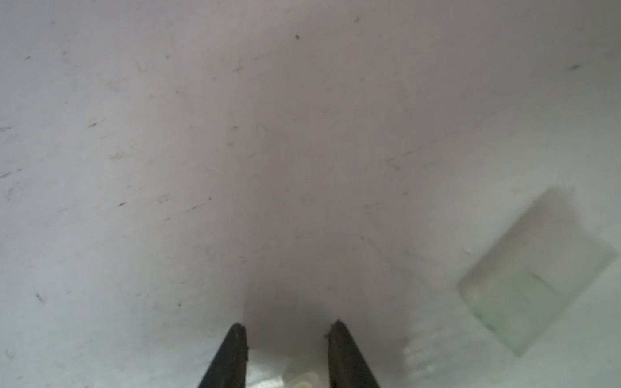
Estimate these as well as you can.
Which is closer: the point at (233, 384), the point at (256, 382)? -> the point at (233, 384)
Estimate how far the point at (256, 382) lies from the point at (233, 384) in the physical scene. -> approx. 2.9 centimetres
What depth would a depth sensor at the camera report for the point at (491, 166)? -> approx. 9.1 centimetres
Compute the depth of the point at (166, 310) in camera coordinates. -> approx. 9.8 centimetres
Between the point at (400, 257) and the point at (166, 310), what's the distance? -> approx. 7.7 centimetres
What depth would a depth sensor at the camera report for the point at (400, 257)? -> approx. 9.6 centimetres
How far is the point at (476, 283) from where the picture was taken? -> approx. 9.6 centimetres
